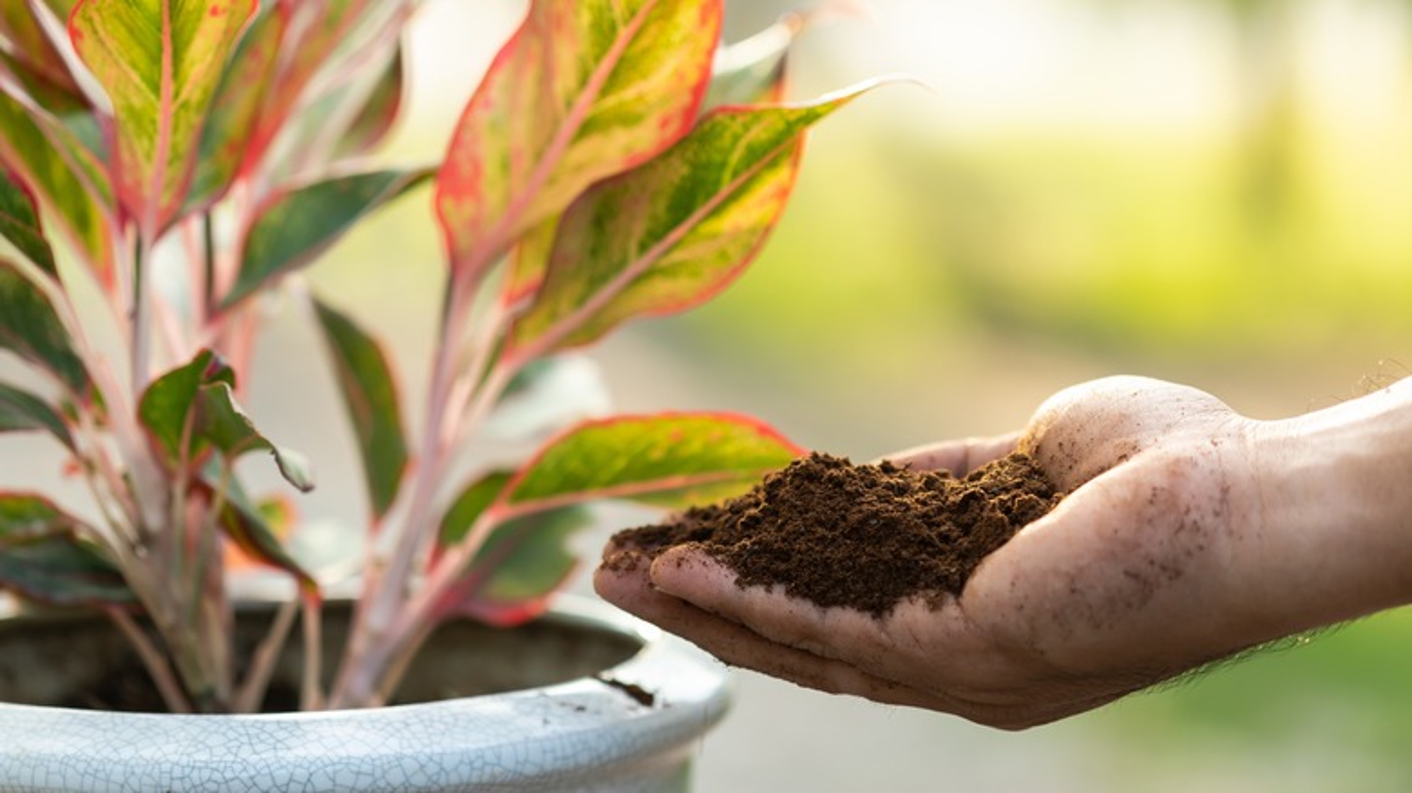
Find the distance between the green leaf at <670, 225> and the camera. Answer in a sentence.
From where the picture was taken, the green leaf at <670, 225> is about 24.8 in away.
